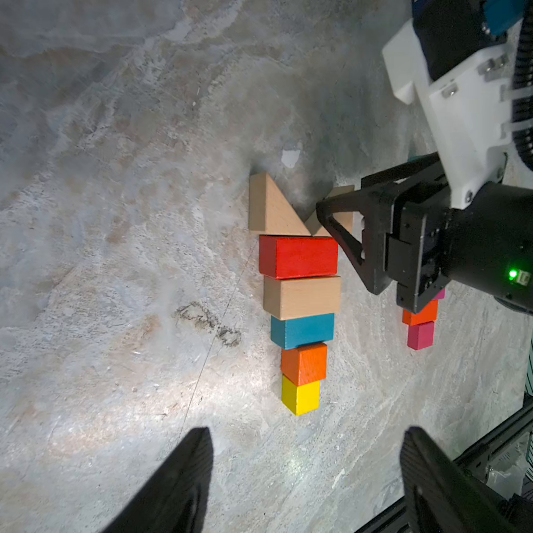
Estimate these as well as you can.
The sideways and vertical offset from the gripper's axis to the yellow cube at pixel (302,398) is 0.2 centimeters to the left and 11.7 centimeters down.
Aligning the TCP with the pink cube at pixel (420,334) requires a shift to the right.
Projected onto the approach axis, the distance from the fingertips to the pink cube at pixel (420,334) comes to 22.1 centimeters.
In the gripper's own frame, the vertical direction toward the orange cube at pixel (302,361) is down.
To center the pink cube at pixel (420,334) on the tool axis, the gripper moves 13.8 centimeters to the right and 13.2 centimeters down.
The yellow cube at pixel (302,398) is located 16.8 centimeters from the end effector's fingertips.
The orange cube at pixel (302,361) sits 15.2 centimeters from the gripper's fingertips.
